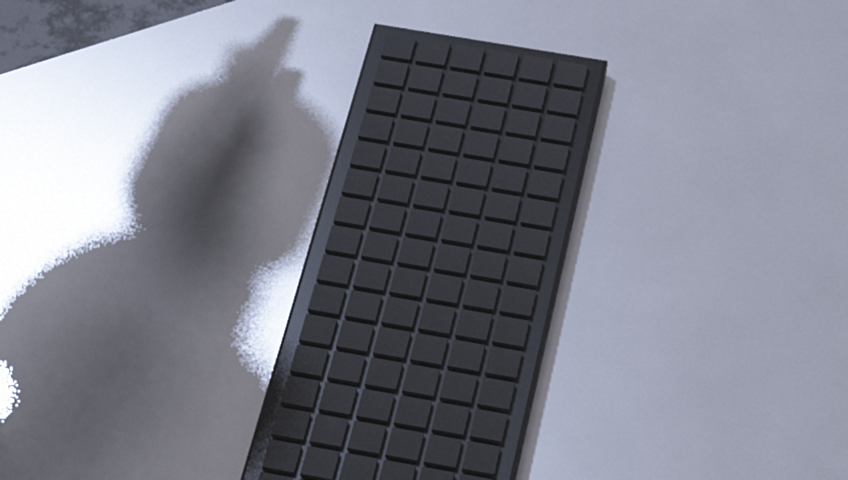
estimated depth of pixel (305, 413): 1.3 metres.
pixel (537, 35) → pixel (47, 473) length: 0.4 metres.
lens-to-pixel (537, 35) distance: 1.5 metres.
